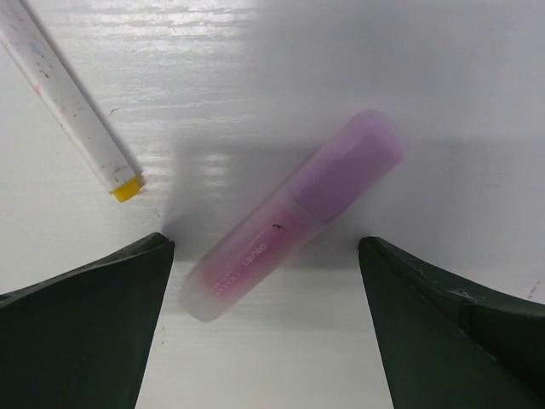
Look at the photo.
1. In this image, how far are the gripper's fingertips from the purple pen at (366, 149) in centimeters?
Approx. 6.1 centimetres
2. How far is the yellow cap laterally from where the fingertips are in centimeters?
5.5 centimetres left
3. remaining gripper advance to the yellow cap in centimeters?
Approx. 1.0 centimetres
